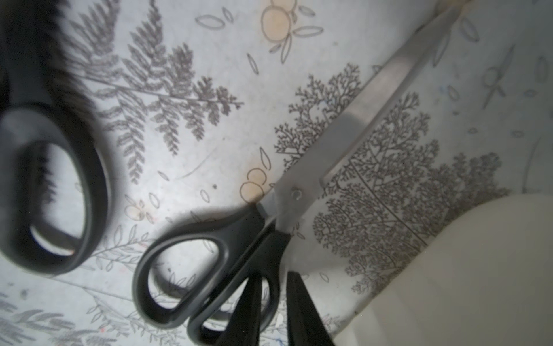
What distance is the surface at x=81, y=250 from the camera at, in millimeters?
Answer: I'd say 80 millimeters.
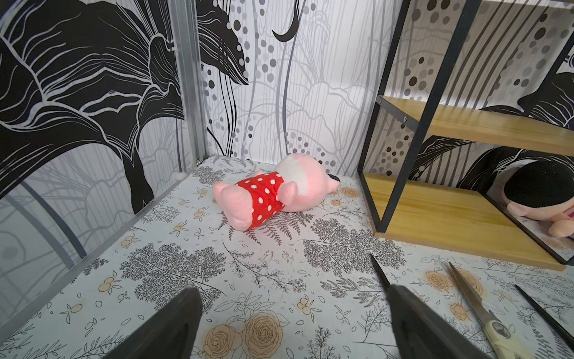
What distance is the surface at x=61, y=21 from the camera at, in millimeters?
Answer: I'd say 226 millimeters.
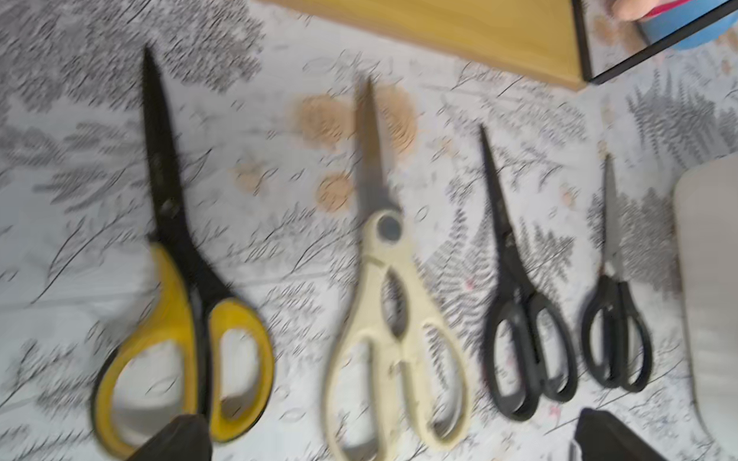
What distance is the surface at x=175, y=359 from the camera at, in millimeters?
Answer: I'd say 177 millimeters.
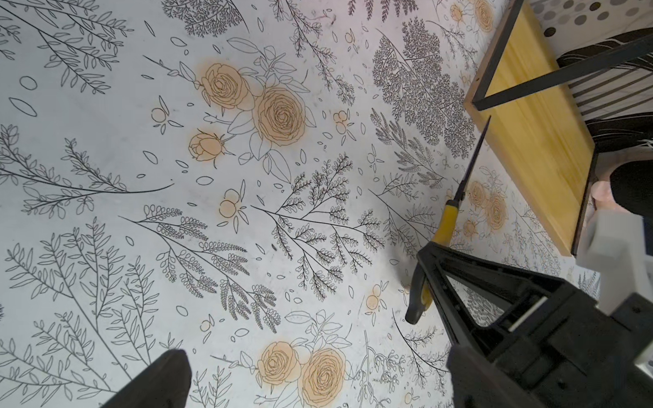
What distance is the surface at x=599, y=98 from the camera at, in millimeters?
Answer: I'd say 433 millimeters.
